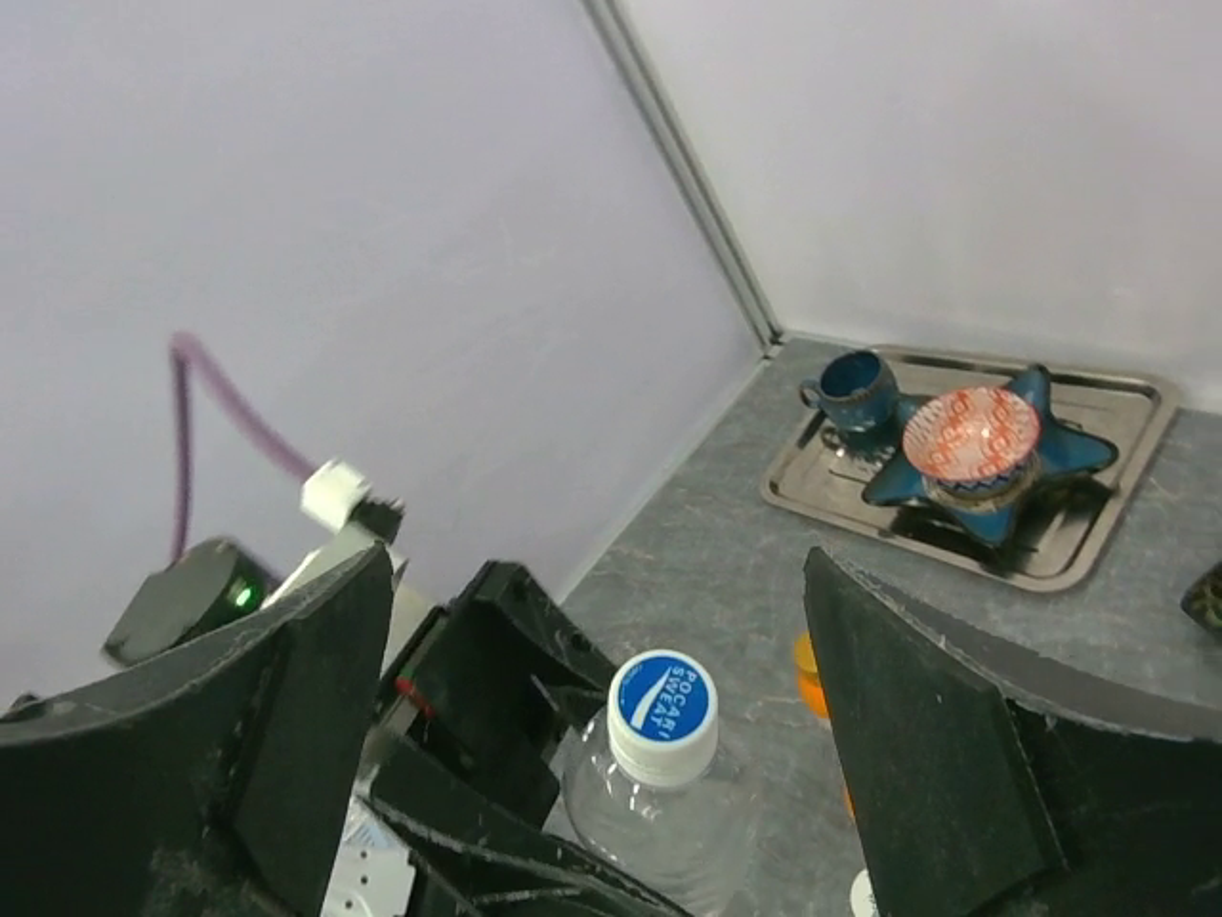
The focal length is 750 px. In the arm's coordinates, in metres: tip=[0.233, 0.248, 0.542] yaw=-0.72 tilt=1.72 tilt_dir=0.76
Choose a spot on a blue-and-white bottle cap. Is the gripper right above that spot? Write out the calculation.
Blue-and-white bottle cap: pixel (663, 696)
Where the gripper would land: below the image
Gap right in the image ≈ -0.017 m
Gap up in the image ≈ 0.012 m
Image right, in the arm's axes = (cos(yaw), sin(yaw)) = (cos(-0.72), sin(-0.72)) = (0.752, -0.659)
Image up, in the arm's axes = (-sin(yaw), cos(yaw)) = (0.659, 0.752)
Move = gap right * image right + gap up * image up = -0.017 * (0.752, -0.659) + 0.012 * (0.659, 0.752) = (-0.005, 0.020) m
Goal = tip + move = (0.233, 0.248) + (-0.005, 0.020) = (0.228, 0.268) m
Distance to move = sqrt((-0.005)^2 + 0.020^2) = 0.021 m
Lined up (within 0.02 m)? 0.021 >= 0.02, so no
